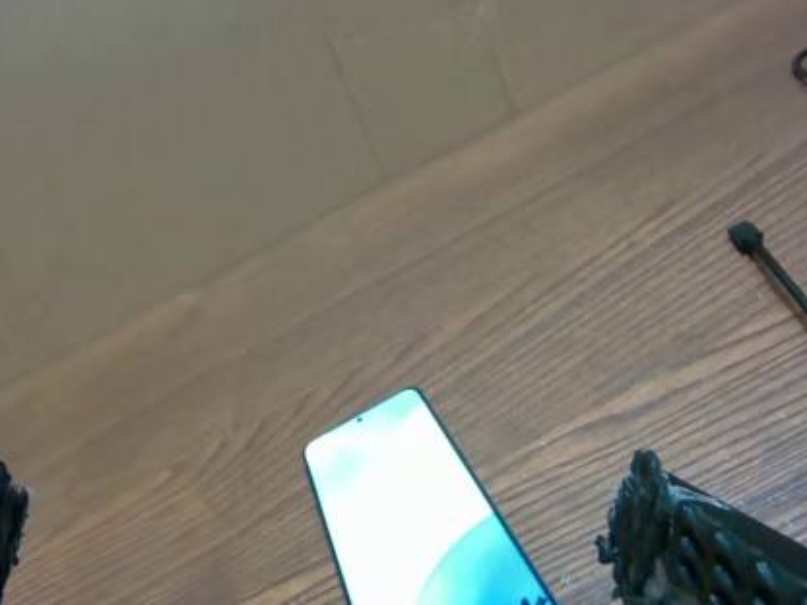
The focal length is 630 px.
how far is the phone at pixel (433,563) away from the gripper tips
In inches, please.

About 7.7 inches.

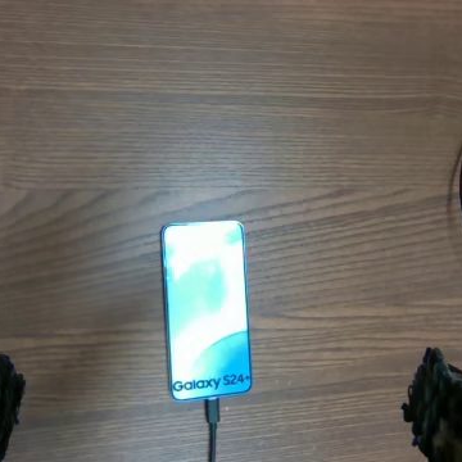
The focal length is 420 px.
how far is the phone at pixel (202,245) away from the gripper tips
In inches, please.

About 11.2 inches.

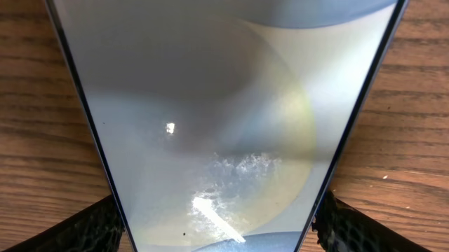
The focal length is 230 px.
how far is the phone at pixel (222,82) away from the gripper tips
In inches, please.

About 2.2 inches.

